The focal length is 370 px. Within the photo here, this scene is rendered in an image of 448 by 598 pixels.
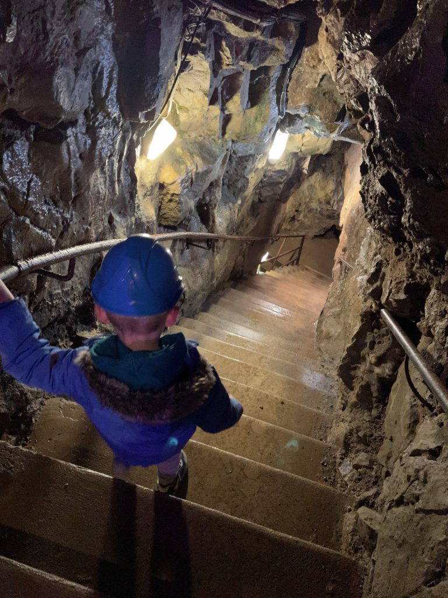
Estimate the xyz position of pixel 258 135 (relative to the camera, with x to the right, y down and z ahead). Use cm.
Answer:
(56, -270, 607)

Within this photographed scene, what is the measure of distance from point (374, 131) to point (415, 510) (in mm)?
2948

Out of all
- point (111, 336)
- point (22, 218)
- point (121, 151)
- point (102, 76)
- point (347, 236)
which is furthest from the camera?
point (347, 236)

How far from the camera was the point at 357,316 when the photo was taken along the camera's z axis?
14.1ft

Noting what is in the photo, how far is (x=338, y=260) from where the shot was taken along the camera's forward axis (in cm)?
725

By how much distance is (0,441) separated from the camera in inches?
87.3

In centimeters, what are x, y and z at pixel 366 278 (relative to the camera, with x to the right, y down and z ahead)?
(160, -23, 413)

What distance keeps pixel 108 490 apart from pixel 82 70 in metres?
2.84

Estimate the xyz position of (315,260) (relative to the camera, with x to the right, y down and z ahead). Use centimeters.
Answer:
(384, -162, 1530)

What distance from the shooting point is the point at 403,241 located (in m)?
3.13

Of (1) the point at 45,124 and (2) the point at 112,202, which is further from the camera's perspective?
(2) the point at 112,202

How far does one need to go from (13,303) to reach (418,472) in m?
2.18

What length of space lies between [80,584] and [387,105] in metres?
3.38

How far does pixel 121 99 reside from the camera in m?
3.21

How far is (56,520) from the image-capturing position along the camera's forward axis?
1.95 meters

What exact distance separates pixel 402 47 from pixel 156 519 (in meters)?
3.34

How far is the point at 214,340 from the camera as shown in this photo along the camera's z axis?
5492 millimetres

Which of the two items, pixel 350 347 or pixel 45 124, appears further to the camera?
pixel 350 347

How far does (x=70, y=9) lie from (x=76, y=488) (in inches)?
117

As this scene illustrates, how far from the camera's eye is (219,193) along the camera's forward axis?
6848 millimetres

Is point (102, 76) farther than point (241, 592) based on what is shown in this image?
Yes

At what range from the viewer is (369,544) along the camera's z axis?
232 centimetres

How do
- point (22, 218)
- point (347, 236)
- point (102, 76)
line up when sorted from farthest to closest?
1. point (347, 236)
2. point (102, 76)
3. point (22, 218)
